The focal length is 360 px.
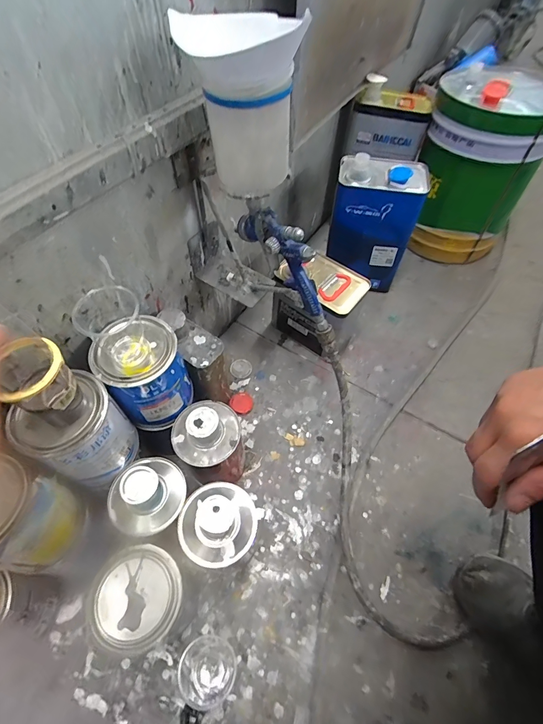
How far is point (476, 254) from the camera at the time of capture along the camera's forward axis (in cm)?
95.7

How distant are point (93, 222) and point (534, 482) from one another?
0.48 meters

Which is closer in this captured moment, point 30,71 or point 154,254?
point 30,71

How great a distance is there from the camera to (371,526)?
59.9cm

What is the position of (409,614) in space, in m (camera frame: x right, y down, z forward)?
(0.206, 0.376, 0.536)

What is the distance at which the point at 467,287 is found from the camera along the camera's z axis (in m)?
0.92

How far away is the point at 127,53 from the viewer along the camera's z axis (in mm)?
360

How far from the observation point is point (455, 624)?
53.0 centimetres

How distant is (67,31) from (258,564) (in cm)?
66.5

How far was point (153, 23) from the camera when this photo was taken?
367mm

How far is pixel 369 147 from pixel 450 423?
2.209 ft

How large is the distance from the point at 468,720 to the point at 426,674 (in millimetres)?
65

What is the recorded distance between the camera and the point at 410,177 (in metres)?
0.69

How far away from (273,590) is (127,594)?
22.1 centimetres

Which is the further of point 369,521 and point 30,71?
point 369,521

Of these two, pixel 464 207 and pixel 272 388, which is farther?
pixel 464 207

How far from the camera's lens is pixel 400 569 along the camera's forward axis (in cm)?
56.5

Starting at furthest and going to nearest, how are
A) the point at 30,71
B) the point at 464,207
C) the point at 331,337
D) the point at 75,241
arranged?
the point at 464,207 → the point at 331,337 → the point at 75,241 → the point at 30,71

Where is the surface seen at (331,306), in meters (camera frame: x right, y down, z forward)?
(0.110, -0.101, 0.656)

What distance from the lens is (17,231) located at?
1.042ft

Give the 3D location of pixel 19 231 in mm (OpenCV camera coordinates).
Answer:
(-223, -116, 319)

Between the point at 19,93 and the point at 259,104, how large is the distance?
0.674 feet

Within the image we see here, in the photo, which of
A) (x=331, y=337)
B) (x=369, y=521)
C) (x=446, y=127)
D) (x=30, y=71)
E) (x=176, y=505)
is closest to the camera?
(x=30, y=71)
